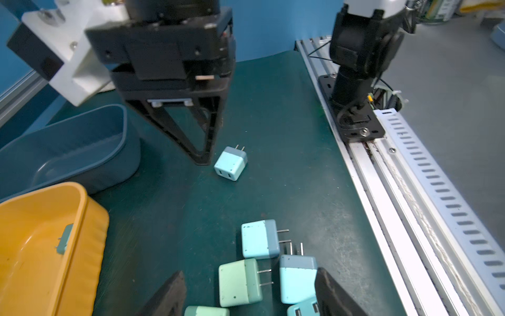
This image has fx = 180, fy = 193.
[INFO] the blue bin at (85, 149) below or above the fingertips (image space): above
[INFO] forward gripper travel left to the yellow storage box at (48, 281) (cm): 8.4
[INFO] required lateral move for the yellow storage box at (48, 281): left
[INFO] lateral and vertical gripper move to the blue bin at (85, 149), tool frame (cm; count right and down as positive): (-34.5, 4.8)
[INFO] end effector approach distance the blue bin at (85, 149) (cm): 28.4
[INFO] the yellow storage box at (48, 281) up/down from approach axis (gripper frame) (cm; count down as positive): 14.5
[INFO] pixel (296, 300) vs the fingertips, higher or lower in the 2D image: lower
